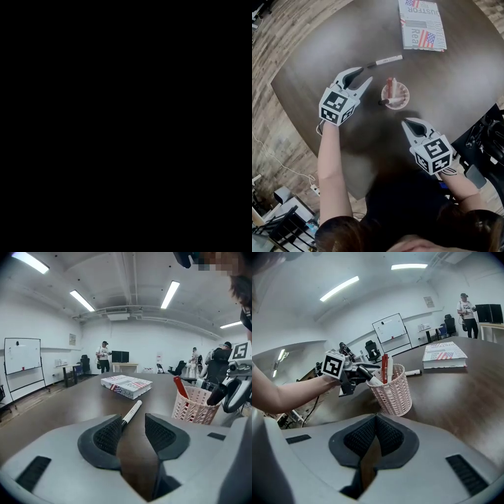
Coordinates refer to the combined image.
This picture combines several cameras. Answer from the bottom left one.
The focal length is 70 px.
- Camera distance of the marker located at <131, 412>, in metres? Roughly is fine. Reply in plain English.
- Roughly 0.2 metres.
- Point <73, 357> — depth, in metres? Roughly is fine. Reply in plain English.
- Depth: 3.4 metres.
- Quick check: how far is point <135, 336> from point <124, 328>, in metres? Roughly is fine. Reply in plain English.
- 0.7 metres or so.
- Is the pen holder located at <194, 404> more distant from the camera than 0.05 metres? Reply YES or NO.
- YES
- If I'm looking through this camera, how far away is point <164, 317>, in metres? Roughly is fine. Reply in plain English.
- Somewhere near 2.6 metres.
